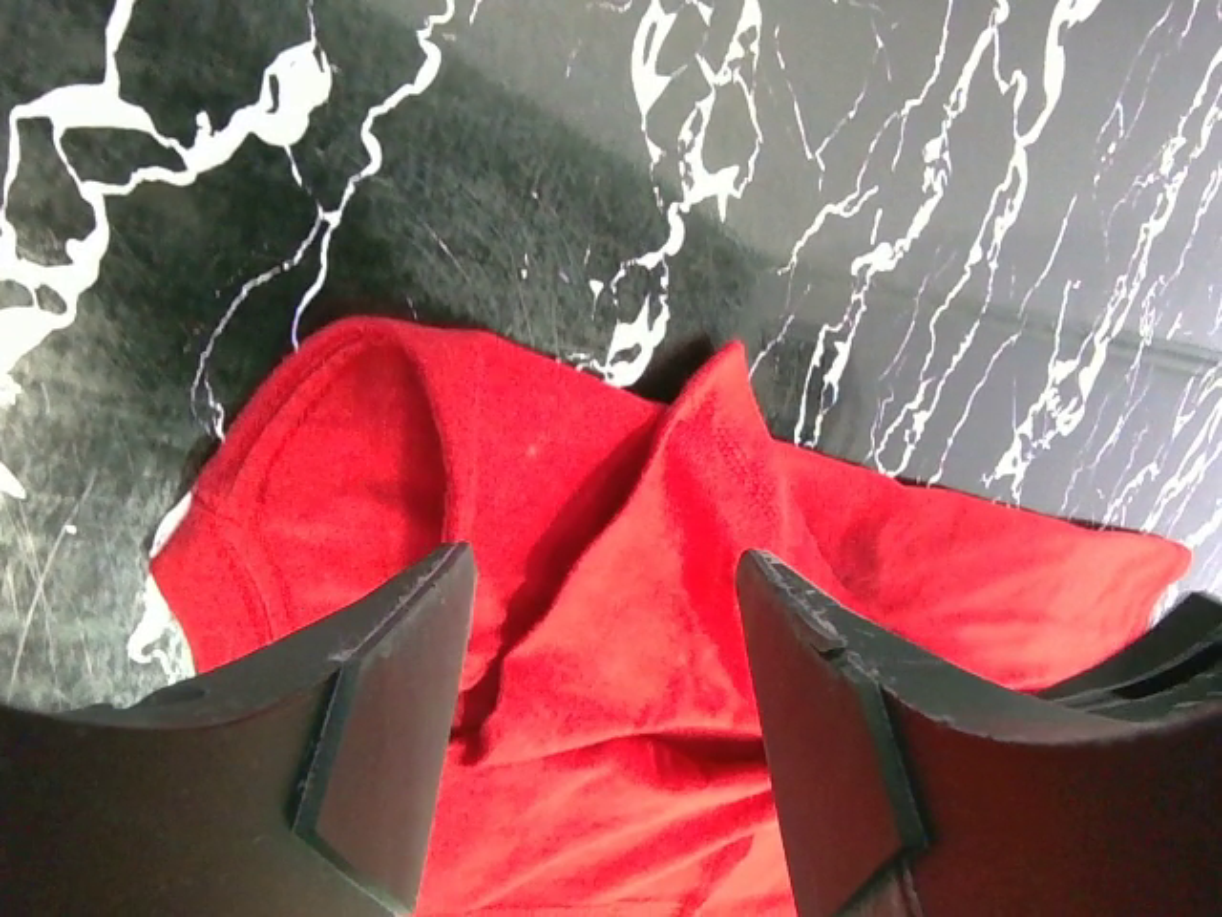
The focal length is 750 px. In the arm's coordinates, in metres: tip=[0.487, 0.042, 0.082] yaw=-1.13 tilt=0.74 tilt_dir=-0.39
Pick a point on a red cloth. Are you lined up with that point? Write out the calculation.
Red cloth: at (604, 784)
Going straight down, the gripper lands at: (485, 470)
Gap right in the image: about 0.038 m
Gap up in the image: about -0.126 m
Image right, in the arm's axes = (cos(yaw), sin(yaw)) = (cos(-1.13), sin(-1.13)) = (0.427, -0.904)
Image up, in the arm's axes = (-sin(yaw), cos(yaw)) = (0.904, 0.427)
Move = gap right * image right + gap up * image up = 0.038 * (0.427, -0.904) + (-0.126) * (0.904, 0.427) = (-0.098, -0.088) m
New position = tip + move = (0.487, 0.042) + (-0.098, -0.088) = (0.389, -0.046) m
Distance to move = sqrt((-0.098)^2 + (-0.088)^2) = 0.132 m
Lined up (within 0.02 m)? 0.132 >= 0.02, so no
